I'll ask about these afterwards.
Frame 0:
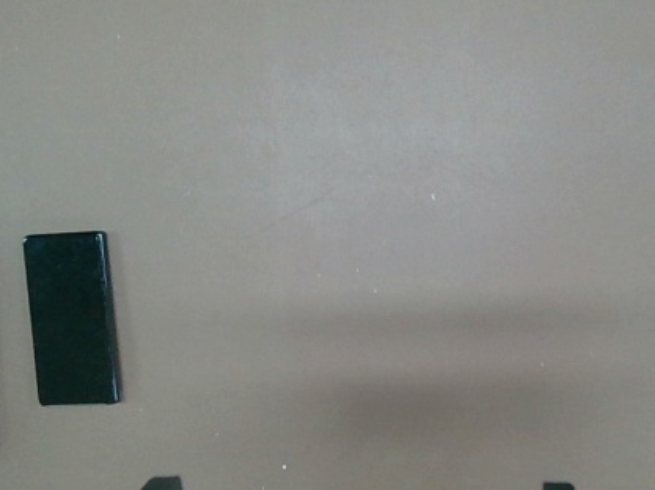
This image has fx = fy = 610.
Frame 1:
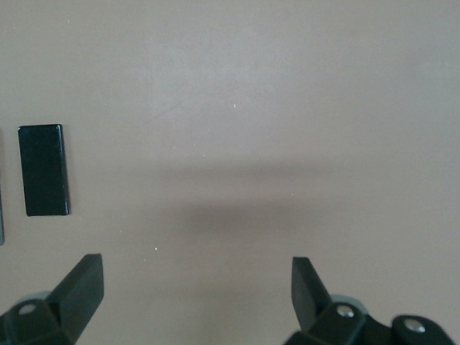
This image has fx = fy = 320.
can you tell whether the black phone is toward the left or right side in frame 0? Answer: Left
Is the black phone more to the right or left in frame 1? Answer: Left
